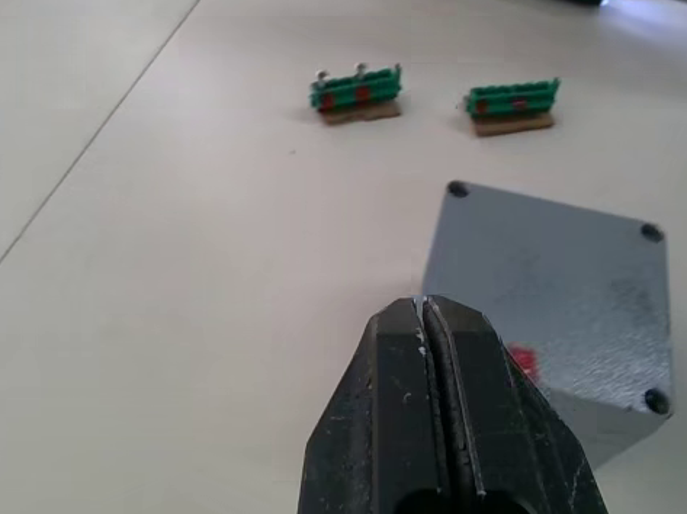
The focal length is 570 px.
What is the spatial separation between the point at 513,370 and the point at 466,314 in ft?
0.039

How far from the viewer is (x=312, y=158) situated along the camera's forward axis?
0.869 feet

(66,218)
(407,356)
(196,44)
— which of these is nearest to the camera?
(407,356)

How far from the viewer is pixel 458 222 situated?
0.172 meters

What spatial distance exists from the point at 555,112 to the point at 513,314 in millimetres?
167

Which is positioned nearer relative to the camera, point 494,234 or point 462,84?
point 494,234

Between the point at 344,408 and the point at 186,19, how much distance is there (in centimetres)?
31.9

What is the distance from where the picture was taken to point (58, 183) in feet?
0.848

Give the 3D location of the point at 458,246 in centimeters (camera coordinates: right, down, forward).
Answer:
(3.4, -0.3, 16.7)

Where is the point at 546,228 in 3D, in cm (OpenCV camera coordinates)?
(6.1, -0.9, 17.0)

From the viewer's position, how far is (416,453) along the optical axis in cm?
6.0

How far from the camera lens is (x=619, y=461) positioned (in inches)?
6.78

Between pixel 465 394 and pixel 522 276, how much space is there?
4.02 inches

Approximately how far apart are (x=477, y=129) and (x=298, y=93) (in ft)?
0.302

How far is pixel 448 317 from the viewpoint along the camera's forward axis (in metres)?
0.079

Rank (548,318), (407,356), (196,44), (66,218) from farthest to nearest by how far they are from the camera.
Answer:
1. (196,44)
2. (66,218)
3. (548,318)
4. (407,356)

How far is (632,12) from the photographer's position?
0.324 metres

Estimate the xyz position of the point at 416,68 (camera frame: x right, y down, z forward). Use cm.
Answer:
(3.8, -9.9, 30.2)

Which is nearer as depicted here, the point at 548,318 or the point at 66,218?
the point at 548,318

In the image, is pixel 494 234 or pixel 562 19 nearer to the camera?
pixel 494 234

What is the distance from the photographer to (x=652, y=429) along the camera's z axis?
14.2cm

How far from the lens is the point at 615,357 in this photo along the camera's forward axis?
145 mm

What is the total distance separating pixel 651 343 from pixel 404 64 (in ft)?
0.678
